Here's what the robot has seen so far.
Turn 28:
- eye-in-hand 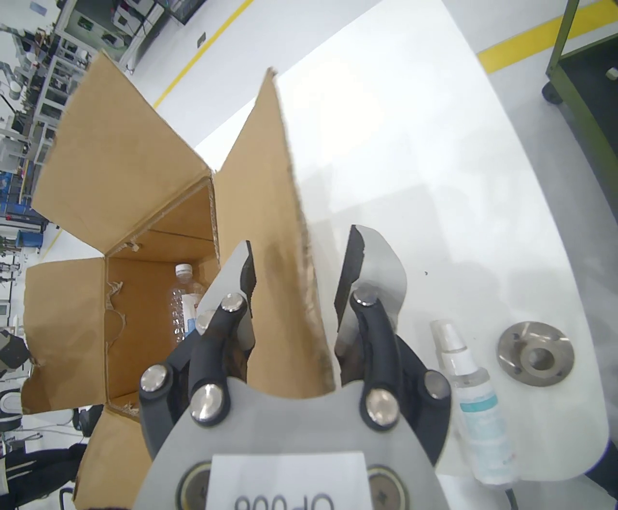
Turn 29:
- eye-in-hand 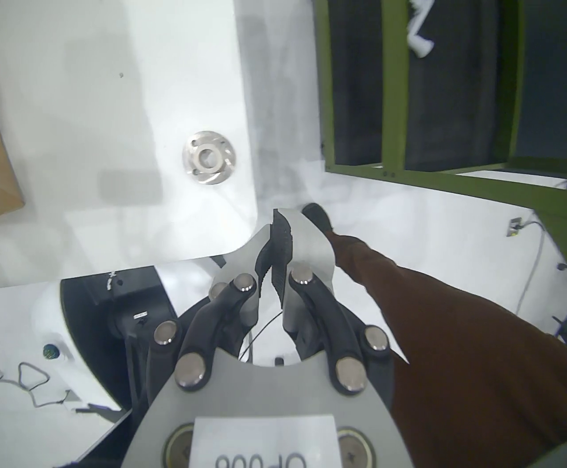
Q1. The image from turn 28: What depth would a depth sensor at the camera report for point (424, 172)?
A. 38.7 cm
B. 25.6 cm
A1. B.

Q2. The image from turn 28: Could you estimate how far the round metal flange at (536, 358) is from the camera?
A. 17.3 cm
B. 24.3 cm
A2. A.

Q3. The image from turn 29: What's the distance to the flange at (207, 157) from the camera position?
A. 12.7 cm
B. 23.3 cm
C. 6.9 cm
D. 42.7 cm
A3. B.

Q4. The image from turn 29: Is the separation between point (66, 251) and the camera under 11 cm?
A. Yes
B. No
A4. B.

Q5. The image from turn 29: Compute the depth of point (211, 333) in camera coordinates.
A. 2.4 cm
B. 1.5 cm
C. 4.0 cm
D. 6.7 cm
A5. D.

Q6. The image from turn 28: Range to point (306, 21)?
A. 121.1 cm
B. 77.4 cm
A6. A.

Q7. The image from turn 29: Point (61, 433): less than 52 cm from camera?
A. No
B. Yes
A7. A.

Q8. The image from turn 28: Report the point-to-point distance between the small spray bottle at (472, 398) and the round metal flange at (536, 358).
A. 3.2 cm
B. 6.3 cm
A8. B.

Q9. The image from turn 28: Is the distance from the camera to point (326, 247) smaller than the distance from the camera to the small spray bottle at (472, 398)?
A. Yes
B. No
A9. B.

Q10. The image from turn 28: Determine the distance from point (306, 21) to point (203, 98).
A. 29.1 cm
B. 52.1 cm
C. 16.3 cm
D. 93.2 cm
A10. D.

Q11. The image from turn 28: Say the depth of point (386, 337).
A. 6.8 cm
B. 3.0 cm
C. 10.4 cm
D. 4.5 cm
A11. A.

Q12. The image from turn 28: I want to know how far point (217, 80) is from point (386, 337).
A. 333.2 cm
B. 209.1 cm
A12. B.

